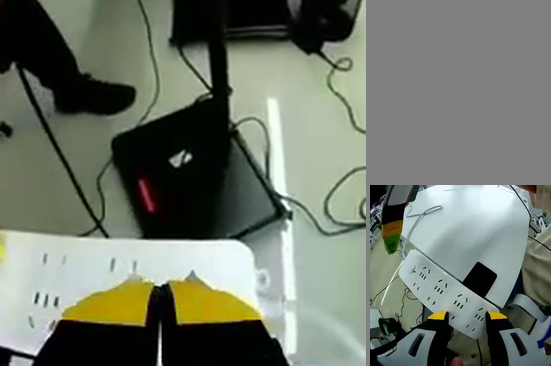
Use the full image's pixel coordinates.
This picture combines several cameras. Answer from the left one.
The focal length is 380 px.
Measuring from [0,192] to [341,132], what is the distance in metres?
1.10

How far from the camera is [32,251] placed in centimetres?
20.9

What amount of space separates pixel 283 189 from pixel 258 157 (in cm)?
12.4

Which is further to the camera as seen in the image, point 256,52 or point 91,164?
point 256,52

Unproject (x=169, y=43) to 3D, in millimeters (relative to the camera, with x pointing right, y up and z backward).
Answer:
(-48, 529, -1354)

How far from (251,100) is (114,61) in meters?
0.54

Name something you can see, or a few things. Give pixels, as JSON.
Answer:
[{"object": "strip", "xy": [91, 285]}]

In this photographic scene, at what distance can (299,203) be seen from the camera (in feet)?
3.27

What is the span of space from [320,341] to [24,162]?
3.402 feet

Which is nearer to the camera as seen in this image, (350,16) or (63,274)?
(63,274)

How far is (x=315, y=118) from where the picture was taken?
3.654ft

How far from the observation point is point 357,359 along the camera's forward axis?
17.0cm

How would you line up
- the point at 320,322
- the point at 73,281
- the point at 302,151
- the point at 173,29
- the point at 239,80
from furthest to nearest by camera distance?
the point at 173,29, the point at 239,80, the point at 302,151, the point at 320,322, the point at 73,281

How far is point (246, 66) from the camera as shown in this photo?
1241 millimetres

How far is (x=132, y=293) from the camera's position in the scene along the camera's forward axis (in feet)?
0.34

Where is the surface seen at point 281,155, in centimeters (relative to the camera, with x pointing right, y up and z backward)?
(28.9, 7.5, -107.1)

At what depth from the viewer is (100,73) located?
132.1cm

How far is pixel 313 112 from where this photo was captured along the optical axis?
3.691ft
